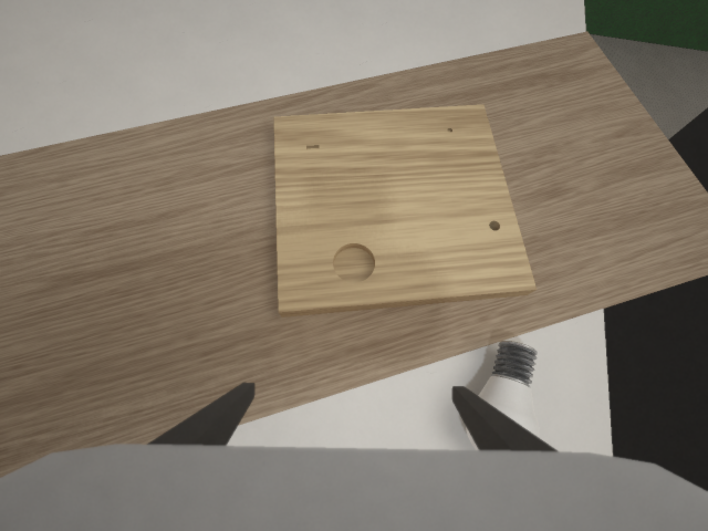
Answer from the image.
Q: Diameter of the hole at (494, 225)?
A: Roughly 0.9 centimetres
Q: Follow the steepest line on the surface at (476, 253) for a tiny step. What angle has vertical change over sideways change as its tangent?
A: Roughly 0°
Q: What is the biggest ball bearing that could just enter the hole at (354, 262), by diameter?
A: Roughly 3.3 centimetres
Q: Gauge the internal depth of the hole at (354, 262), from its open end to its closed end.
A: Roughly 0.9 centimetres
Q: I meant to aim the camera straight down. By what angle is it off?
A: Roughly 21°
